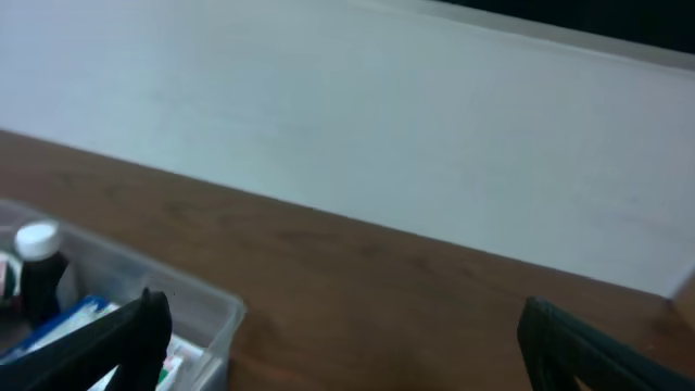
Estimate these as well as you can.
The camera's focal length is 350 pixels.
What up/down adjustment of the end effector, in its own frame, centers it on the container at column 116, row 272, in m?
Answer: 0.155m down.
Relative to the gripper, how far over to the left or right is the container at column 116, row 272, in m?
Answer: 0.240m to the left.
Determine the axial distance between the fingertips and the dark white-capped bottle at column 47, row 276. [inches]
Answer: 7.6in.
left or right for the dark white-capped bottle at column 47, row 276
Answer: Left.
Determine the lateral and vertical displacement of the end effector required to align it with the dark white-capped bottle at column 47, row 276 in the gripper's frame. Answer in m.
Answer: 0.282m to the left, 0.136m down.
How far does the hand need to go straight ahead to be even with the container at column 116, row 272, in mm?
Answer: 225mm.
